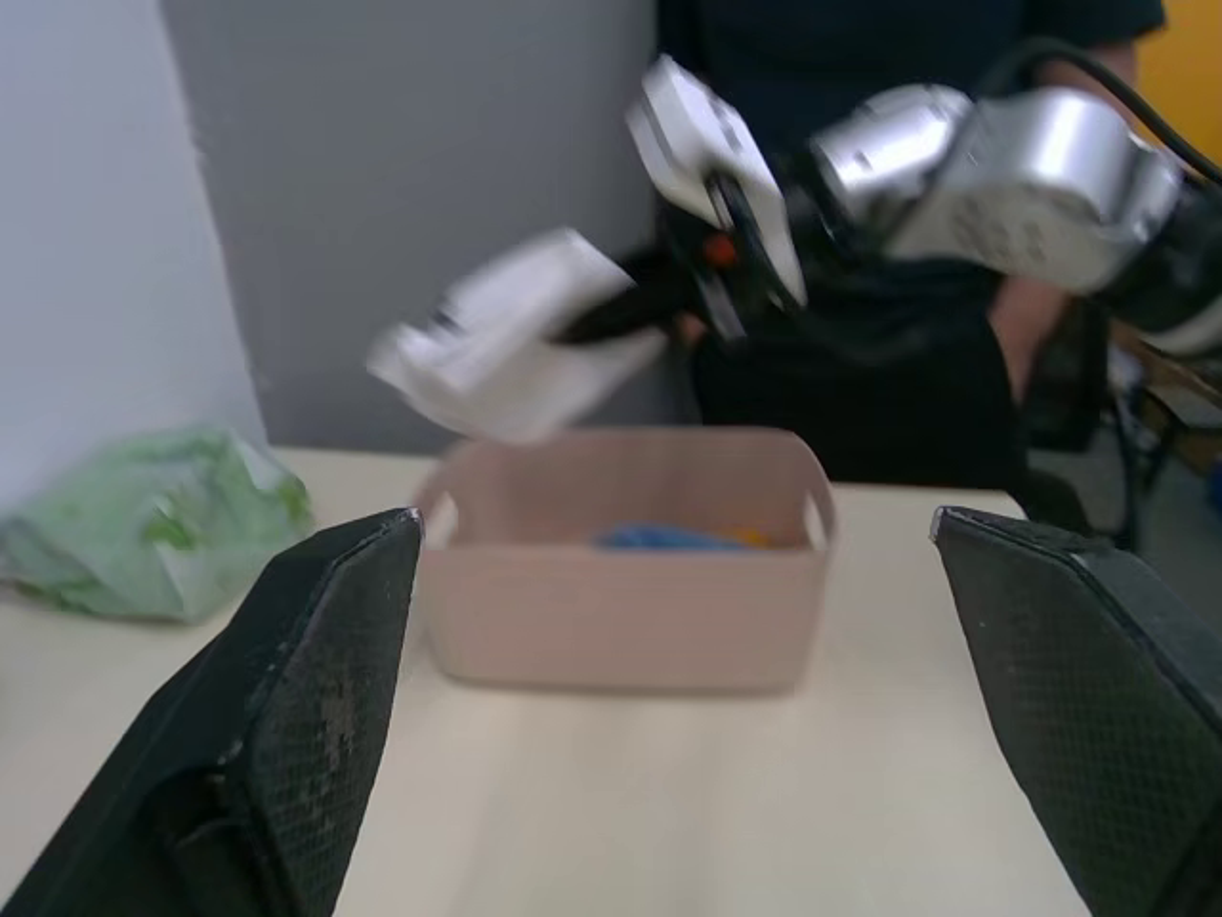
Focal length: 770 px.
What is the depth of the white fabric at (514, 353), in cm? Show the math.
Real size ≈ 10.9 cm
Edges: (424, 415), (627, 276)
Apparent size = √((627 − 424)² + (415 − 276)²) = 246 px
Depth = focal length × real size / apparent size = 770 × 10.9 / 246 = 34.1 cm
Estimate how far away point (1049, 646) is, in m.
0.077
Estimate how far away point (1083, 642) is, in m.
0.071
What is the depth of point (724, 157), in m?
0.276
